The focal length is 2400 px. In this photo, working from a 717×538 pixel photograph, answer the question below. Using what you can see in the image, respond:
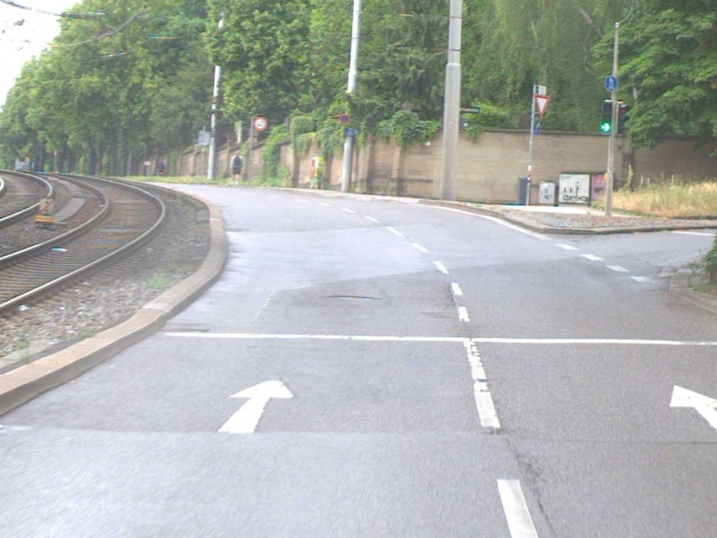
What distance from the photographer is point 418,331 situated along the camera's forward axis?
1012 inches

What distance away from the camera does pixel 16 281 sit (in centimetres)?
3492

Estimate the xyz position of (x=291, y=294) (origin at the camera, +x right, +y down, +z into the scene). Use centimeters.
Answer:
(-89, 34, 3194)

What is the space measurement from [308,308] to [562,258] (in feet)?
49.2

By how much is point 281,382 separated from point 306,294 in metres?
12.8

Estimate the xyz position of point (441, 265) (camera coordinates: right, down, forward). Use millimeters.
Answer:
(1400, -59, 40472)

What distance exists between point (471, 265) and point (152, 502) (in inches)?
1145

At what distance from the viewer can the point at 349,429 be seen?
15683mm

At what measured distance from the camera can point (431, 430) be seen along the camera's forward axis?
51.7ft

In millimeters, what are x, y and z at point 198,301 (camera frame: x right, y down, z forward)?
(-1927, 388, 28875)

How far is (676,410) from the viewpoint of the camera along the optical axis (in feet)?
57.1

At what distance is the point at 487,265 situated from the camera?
134ft

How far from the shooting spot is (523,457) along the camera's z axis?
14124 millimetres

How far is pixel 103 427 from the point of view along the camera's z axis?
50.4 feet

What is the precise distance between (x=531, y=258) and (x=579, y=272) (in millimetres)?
3979

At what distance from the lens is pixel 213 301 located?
30142mm
